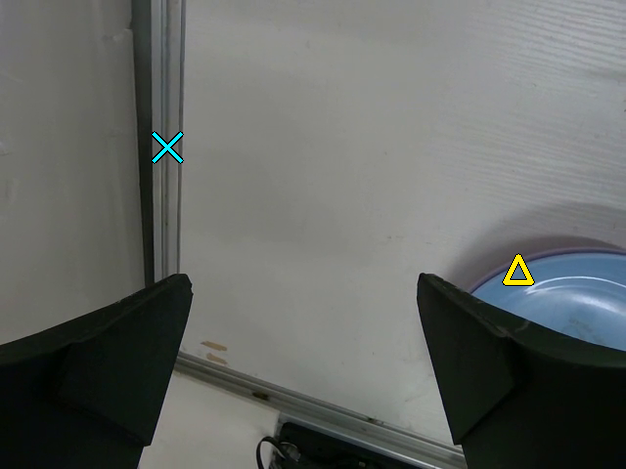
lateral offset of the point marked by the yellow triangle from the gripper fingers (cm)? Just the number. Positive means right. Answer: +16.5
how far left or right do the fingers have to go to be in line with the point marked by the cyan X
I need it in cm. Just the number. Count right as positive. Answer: -13.4
